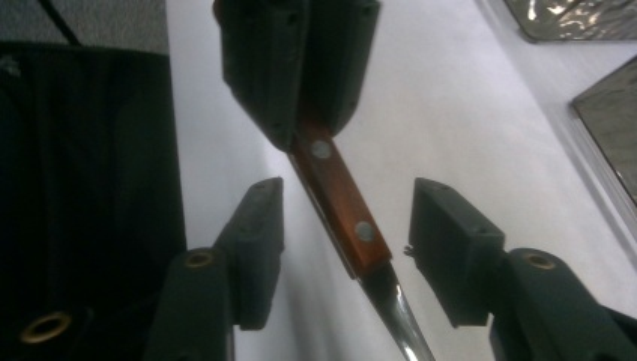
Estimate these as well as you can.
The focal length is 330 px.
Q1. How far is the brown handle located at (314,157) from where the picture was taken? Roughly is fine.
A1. 9cm

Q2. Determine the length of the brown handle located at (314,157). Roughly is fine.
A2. 4cm

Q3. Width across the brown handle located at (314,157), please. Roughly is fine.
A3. 1cm

